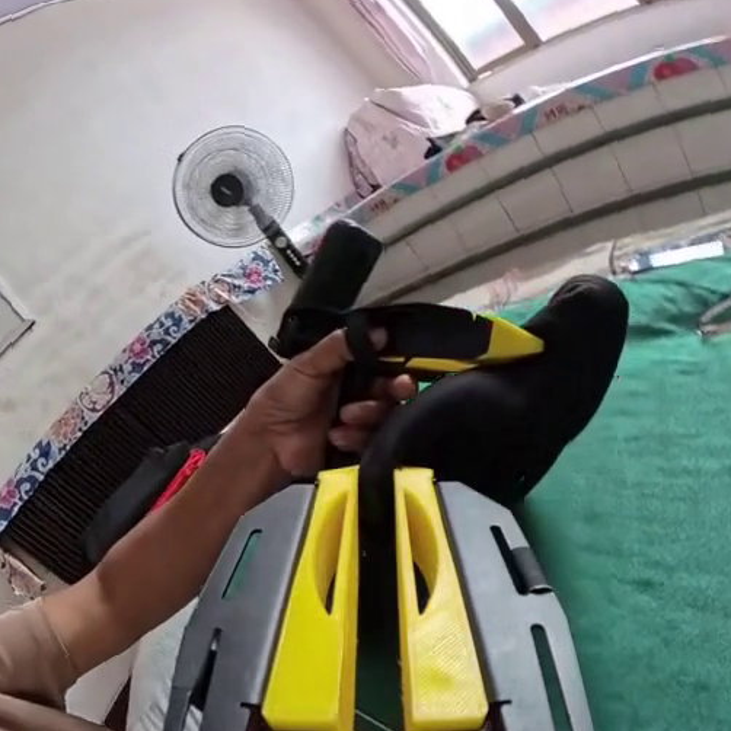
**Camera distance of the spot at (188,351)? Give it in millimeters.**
1647 mm.

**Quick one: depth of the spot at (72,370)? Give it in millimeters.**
Roughly 1419 mm.

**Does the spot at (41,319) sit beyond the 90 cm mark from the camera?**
yes

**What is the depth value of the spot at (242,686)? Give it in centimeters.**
5.2 cm from the camera.

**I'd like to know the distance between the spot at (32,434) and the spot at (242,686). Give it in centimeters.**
Around 174.2 cm.

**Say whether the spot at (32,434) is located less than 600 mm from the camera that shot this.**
no

